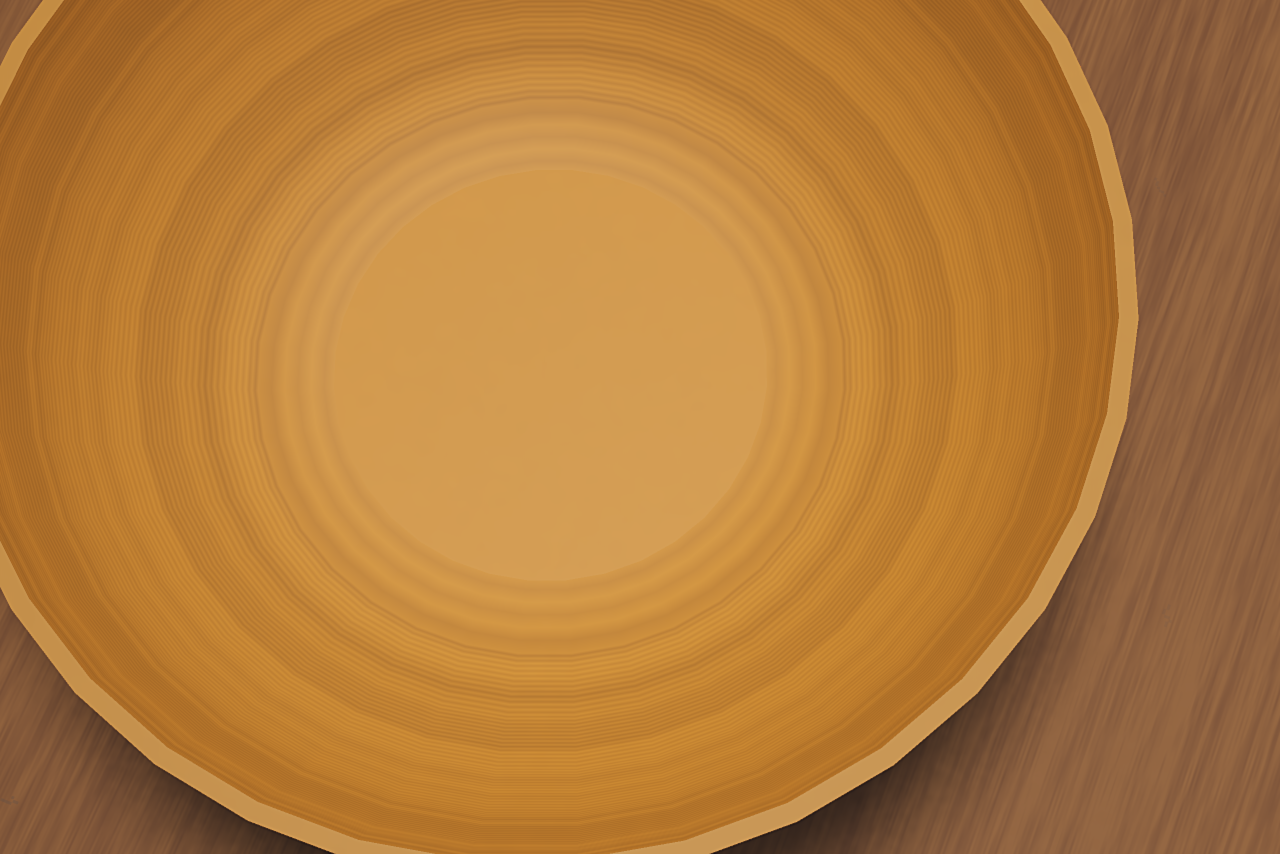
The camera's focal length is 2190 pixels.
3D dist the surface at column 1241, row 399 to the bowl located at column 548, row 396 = 123 millimeters
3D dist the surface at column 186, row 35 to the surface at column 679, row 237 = 94 millimeters
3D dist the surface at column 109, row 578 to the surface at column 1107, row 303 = 164 millimeters
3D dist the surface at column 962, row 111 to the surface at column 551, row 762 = 130 millimeters
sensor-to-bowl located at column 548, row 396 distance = 388 millimeters
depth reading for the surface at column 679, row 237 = 397 millimeters
